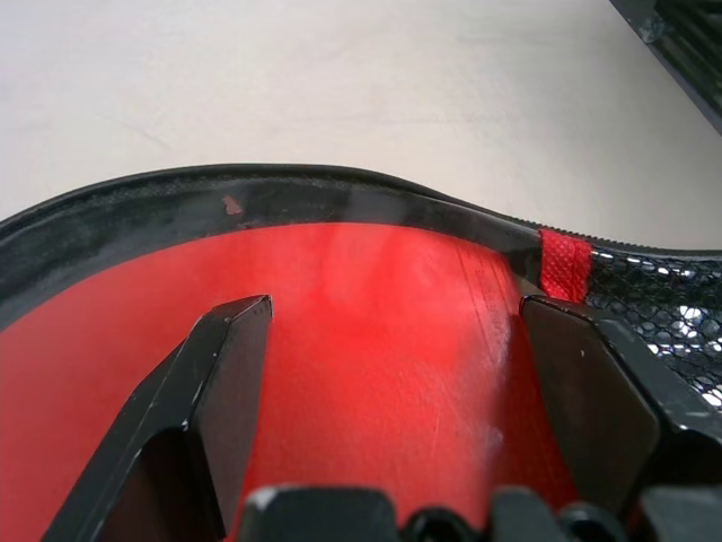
What's the range from the camera to the spot at (331, 66) in millimetres? -> 206 mm
I'd like the distance from the camera to the spot at (119, 203). [millimetres] -> 120 mm
The spot at (470, 388): less than 54 mm from camera? Answer yes or no. -> no
camera to the spot at (513, 408) distance pls
[millimetres] -> 94 mm
